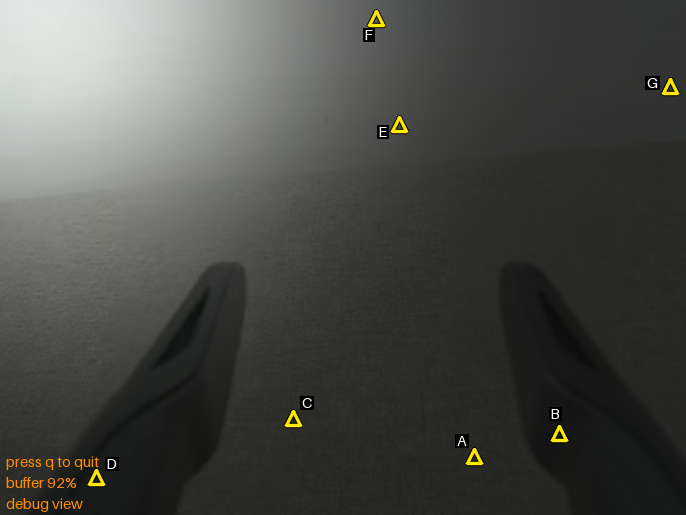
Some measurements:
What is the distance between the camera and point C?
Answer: 10.1 inches
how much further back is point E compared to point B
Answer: 21.1 inches
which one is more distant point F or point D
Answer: point F
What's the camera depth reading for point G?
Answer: 22.3 inches
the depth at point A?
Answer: 9.1 inches
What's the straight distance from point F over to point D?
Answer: 21.6 inches
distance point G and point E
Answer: 9.9 inches
